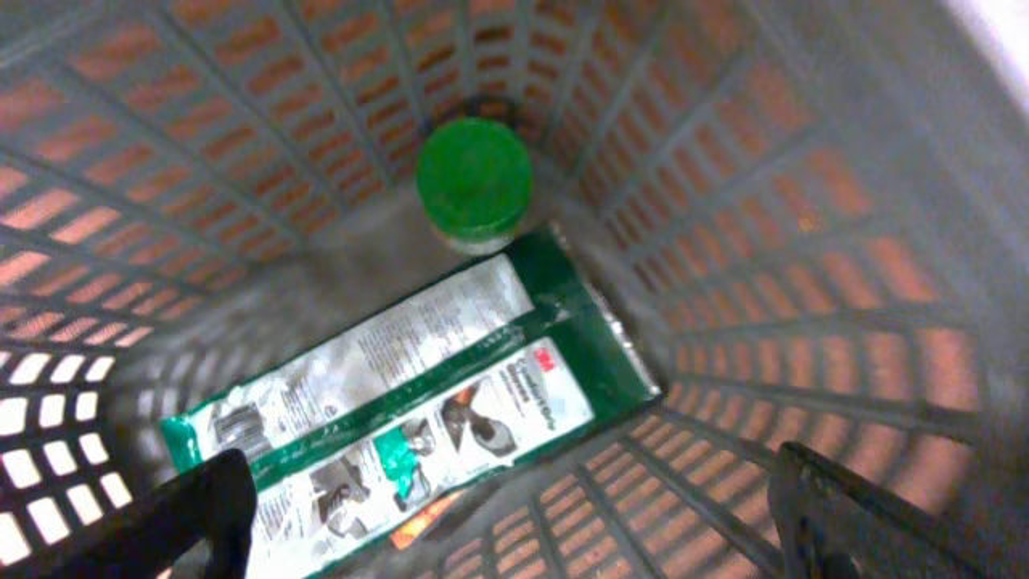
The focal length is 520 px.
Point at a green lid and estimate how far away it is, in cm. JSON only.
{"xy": [473, 177], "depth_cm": 31.2}
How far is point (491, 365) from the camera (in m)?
0.36
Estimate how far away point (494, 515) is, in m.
0.35
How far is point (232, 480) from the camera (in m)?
0.09
